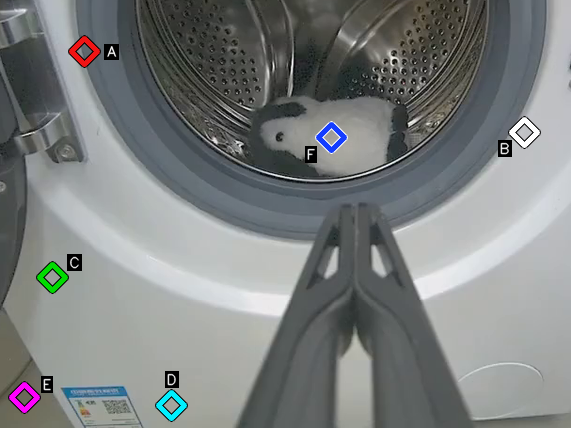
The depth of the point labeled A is 0.349 m.
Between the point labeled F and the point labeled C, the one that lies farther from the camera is the point labeled F.
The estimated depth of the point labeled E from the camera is 0.714 m.
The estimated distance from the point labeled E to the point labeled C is 0.370 m.
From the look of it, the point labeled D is 0.551 m from the camera.
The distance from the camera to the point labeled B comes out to 0.354 m.
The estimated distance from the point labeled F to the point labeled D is 0.364 m.
